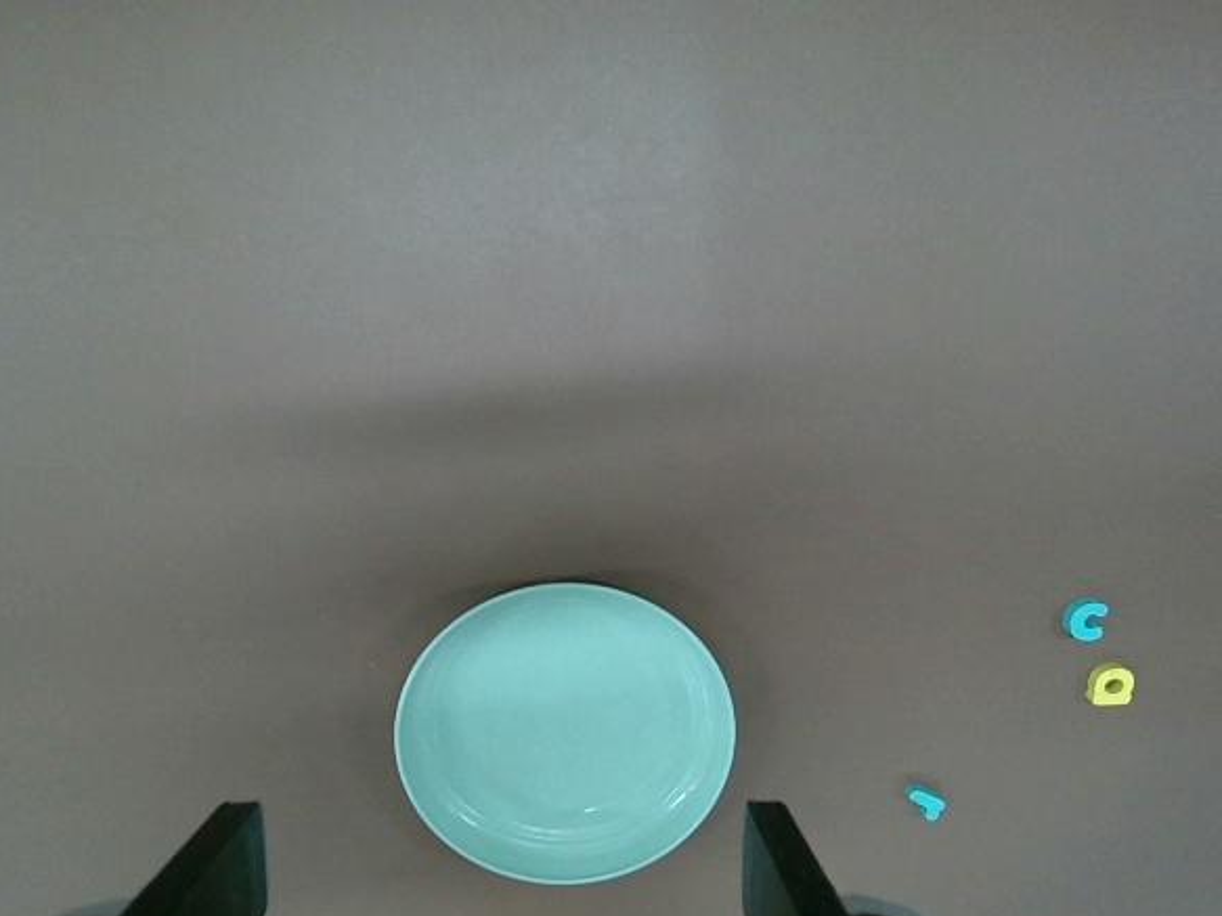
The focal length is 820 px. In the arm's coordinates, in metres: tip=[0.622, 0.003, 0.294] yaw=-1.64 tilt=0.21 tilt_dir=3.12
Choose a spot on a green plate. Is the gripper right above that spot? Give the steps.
Green plate: at (562, 732)
Where the gripper would land: (531, 463)
Gap right in the picture ≈ 0.013 m
Gap up in the picture ≈ -0.165 m
Picture right, in the arm's axes = (cos(yaw), sin(yaw)) = (cos(-1.64), sin(-1.64)) = (-0.069, -0.998)
Picture up, in the arm's axes = (-sin(yaw), cos(yaw)) = (0.998, -0.069)
Move = gap right · picture right + gap up · picture up = 0.013 · (-0.069, -0.998) + (-0.165) · (0.998, -0.069) = (-0.166, -0.002) m
Goal = tip + move = (0.622, 0.003) + (-0.166, -0.002) = (0.456, 0.001) m
Distance to move = √((-0.166)² + (-0.002)²) = 0.166 m
Lined up (within 0.02 m)? 0.166 ≥ 0.02, so no
